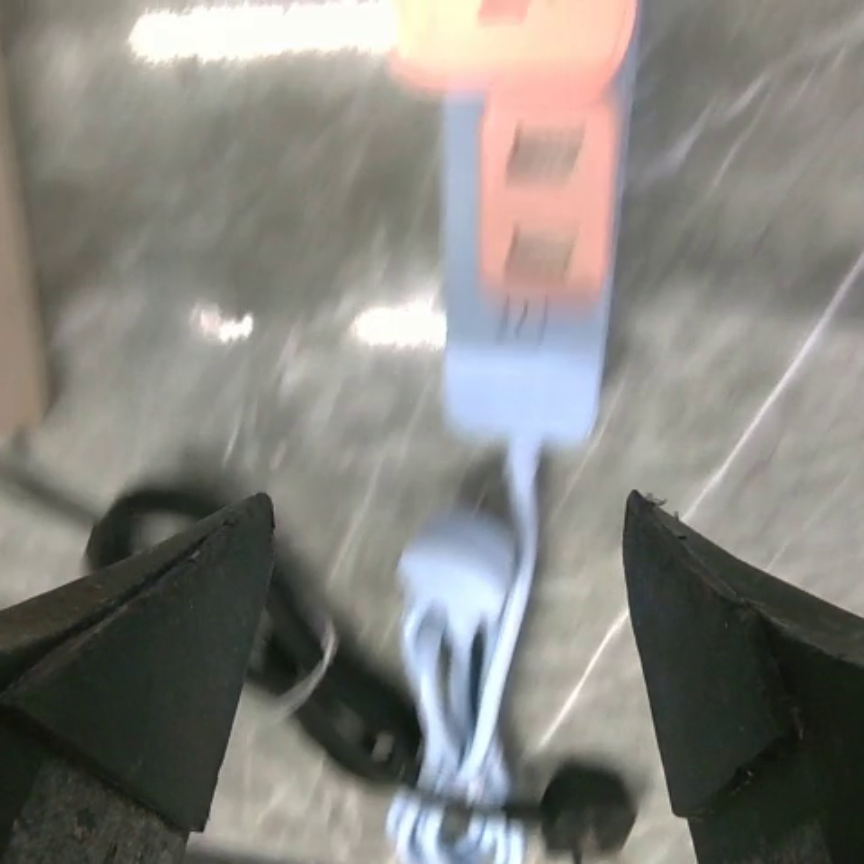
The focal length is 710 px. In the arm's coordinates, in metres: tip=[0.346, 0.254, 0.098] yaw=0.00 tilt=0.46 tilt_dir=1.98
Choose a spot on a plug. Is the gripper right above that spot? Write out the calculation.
Plug: at (589, 809)
Going straight down, the gripper lands at: (493, 403)
Gap right in the image ≈ 0.039 m
Gap up in the image ≈ -0.179 m
Image right, in the arm's axes = (cos(yaw), sin(yaw)) = (cos(0.00), sin(0.00)) = (1.000, 0.000)
Image up, in the arm's axes = (-sin(yaw), cos(yaw)) = (0.000, 1.000)
Move = gap right · image right + gap up · image up = 0.039 · (1.000, 0.000) + (-0.179) · (0.000, 1.000) = (0.039, -0.179) m
Goal = tip + move = (0.346, 0.254) + (0.039, -0.179) = (0.385, 0.075) m
Length of the move = √(0.039² + (-0.179)²) = 0.183 m
Lined up (within 0.02 m)? 0.183 ≥ 0.02, so no
